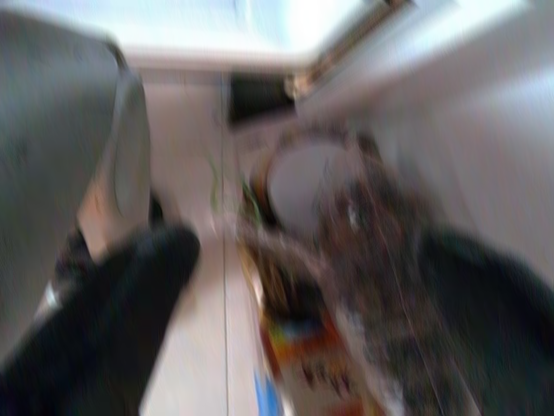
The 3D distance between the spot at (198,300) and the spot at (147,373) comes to 443 millimetres.
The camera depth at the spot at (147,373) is 75 millimetres.
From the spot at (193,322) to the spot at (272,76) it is 361 millimetres.
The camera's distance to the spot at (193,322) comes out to 503 millimetres.
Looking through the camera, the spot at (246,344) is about 518 millimetres away.
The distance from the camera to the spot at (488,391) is 72 millimetres.
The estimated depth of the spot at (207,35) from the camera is 407 millimetres.
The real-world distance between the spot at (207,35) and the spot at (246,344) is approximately 425 millimetres.
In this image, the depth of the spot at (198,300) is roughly 499 millimetres.
